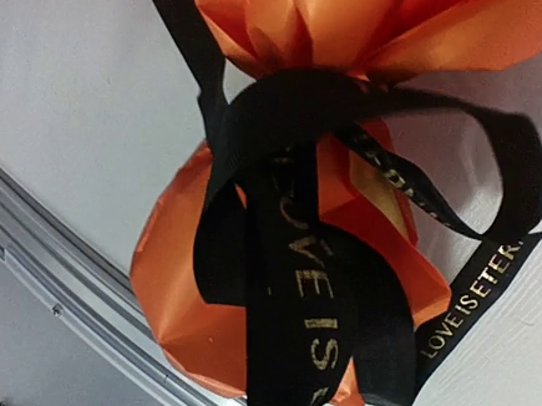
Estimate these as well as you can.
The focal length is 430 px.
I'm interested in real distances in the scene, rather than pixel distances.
> how far point (44, 87) from point (109, 234)
Going straight from point (44, 87) to point (109, 234) covers 12.4 centimetres.
> Let me check the distance from point (237, 23) to point (138, 335).
Measured in 3D, the distance from point (237, 23) to point (138, 335) is 26.0 centimetres.
> Give the depth of point (271, 217) relative to the camera.
Judging by eye, point (271, 217) is 11.4 centimetres from the camera.
> Could you estimate how far point (138, 335) is from the camera?
Point (138, 335) appears at a camera distance of 31.9 centimetres.
> How far back from the lens is point (464, 238)?
Point (464, 238) is at a depth of 19.6 centimetres.
> Are the camera and point (531, 122) more than 29 centimetres apart?
No
> is point (237, 23) nearer to camera compared to point (109, 234)
Yes
